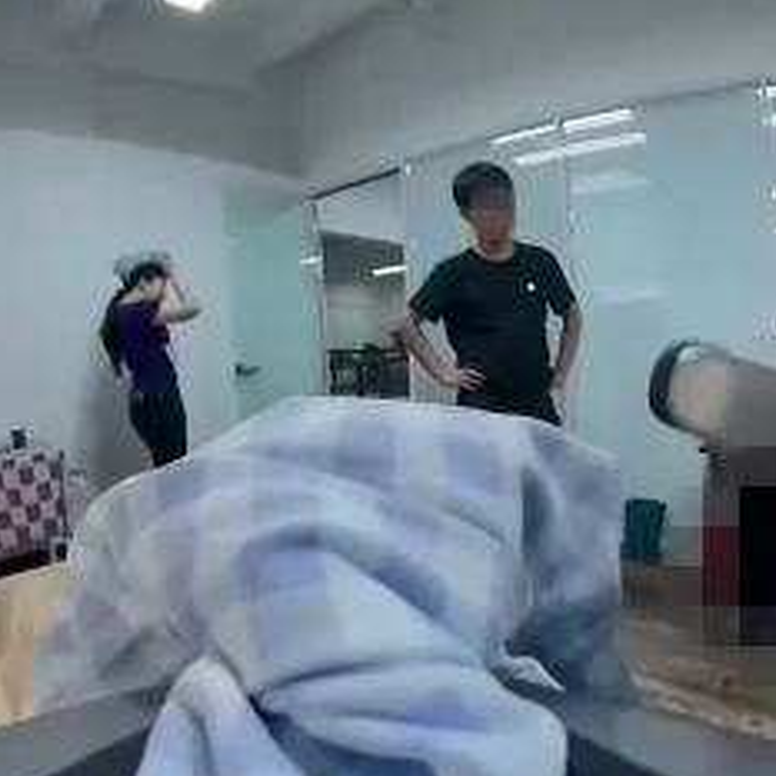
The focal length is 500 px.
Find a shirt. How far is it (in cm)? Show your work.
Position in the image: (491, 308)
Edge pixels: (457, 361), (554, 264)
Size in pixels = sqrt((554 - 457)**2 + (361 - 264)**2) = 137 px
Physical size ~ 53.2 cm
Distance = focal length * physical size / size in pixels = 500 * 53.2 / 137 = 194.2 cm
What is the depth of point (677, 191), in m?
2.13
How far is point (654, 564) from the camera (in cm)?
234.5
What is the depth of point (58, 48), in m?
2.32
